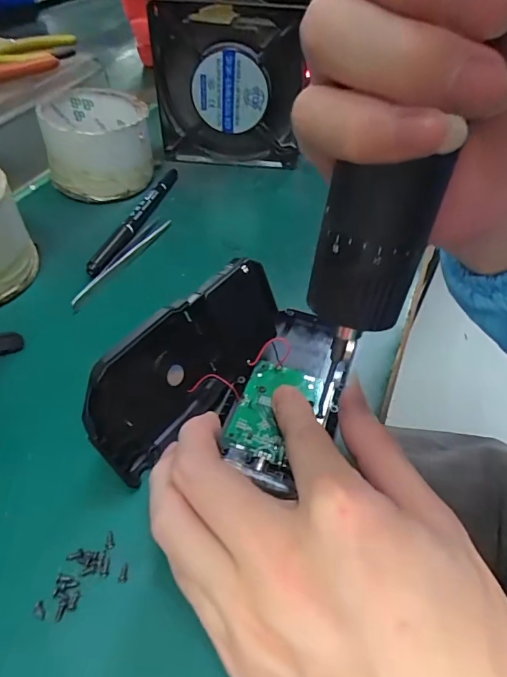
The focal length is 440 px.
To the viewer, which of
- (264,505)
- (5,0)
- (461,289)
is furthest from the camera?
(5,0)

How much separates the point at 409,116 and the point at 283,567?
0.133 m

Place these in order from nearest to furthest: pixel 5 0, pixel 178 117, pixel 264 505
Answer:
pixel 264 505 < pixel 178 117 < pixel 5 0

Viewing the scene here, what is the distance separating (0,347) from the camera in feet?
0.825

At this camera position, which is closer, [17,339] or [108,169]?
[17,339]

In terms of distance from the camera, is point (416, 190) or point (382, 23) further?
point (416, 190)

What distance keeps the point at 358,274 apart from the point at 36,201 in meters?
0.303

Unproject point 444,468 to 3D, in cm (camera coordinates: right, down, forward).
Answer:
(15.7, 10.7, 35.8)

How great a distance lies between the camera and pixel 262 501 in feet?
0.503

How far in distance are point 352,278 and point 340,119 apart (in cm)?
4.6

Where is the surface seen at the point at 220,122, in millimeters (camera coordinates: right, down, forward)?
(-27, -181, 366)

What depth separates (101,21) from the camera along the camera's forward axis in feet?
2.403

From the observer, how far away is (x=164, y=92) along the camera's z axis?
14.11 inches

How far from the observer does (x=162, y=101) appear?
0.363 metres

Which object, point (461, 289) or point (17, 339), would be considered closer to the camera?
point (461, 289)

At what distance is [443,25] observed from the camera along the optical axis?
99mm

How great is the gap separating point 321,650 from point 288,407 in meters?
0.100

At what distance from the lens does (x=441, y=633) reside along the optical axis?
0.407ft

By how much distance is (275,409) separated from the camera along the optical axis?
0.218 m

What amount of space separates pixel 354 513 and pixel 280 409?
0.086 m

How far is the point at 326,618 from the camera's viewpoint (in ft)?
0.423

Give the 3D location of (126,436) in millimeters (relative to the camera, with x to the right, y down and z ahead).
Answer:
(-57, 43, 194)

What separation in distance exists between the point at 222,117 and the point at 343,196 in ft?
0.885
